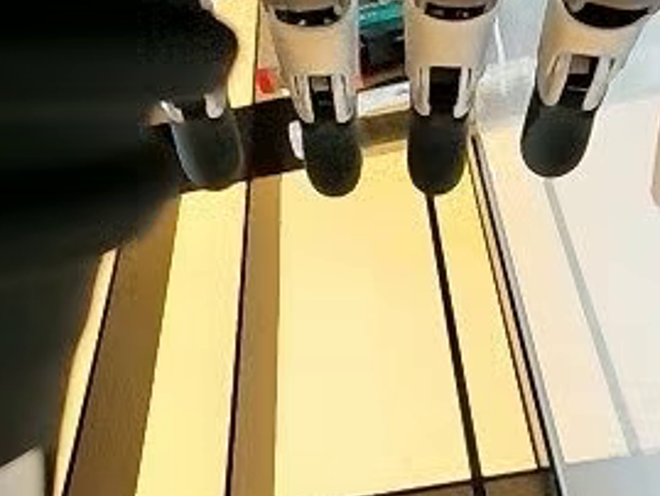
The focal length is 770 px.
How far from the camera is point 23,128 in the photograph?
60 mm

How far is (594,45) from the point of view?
136 millimetres

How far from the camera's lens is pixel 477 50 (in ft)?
0.519

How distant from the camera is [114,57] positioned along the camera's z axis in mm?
62

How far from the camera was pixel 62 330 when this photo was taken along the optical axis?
0.221 feet

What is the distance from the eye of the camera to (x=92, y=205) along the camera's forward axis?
0.209 ft

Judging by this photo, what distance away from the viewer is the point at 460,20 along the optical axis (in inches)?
5.87

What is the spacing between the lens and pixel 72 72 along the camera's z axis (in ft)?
0.196
